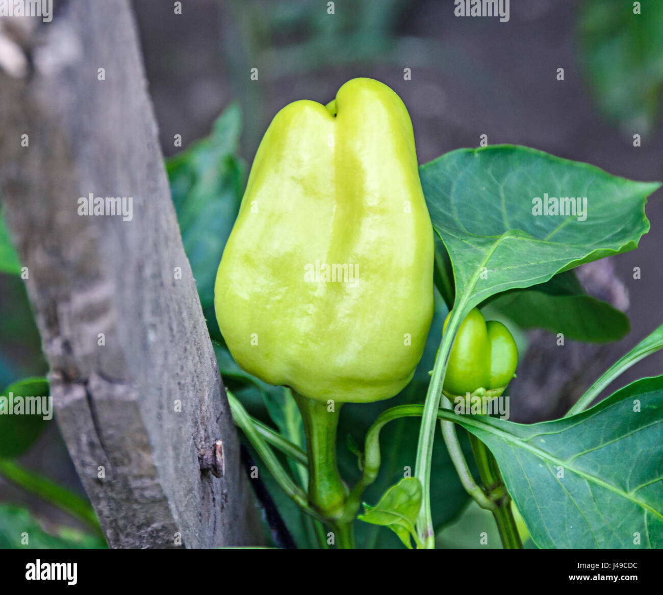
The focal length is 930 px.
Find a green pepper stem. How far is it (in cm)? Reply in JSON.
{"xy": [324, 465], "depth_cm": 27.6}
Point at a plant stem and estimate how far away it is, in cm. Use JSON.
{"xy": [430, 425], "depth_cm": 25.1}
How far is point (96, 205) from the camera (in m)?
0.19
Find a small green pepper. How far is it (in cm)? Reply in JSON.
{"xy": [480, 357], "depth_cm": 25.9}
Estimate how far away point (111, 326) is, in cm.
20.0
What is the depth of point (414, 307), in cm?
24.3
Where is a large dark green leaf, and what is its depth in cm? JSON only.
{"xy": [511, 225], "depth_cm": 29.3}
